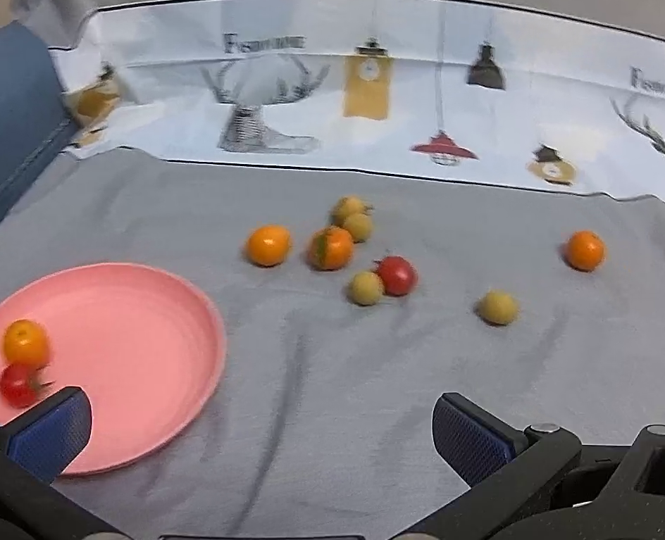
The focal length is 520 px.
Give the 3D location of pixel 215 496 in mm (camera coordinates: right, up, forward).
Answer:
(-66, -134, 285)

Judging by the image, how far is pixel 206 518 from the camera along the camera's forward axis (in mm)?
273

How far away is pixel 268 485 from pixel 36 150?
49.9 cm

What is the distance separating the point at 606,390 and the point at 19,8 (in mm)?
892

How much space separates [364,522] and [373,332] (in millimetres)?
156

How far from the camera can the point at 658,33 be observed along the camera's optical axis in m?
0.63

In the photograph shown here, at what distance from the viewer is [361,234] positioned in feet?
1.60

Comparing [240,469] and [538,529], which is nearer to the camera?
[538,529]

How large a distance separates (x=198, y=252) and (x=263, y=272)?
68 mm

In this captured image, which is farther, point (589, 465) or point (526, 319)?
point (526, 319)

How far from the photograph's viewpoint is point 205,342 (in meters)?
0.37

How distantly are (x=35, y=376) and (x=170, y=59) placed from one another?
0.52 meters

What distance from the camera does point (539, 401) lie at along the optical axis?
13.74 inches

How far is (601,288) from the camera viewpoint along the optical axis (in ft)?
1.47

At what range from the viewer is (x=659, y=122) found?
2.184 ft

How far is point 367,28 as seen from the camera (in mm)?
647

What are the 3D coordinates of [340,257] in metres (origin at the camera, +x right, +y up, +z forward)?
(0.007, 0.011, 0.454)

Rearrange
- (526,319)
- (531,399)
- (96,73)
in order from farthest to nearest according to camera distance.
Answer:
(96,73), (526,319), (531,399)

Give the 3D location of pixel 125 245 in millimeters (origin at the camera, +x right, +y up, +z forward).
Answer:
(-195, 24, 474)

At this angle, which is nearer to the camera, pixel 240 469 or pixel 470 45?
pixel 240 469

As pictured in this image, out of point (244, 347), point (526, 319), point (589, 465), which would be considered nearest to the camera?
point (589, 465)

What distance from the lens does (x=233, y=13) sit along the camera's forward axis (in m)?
0.65
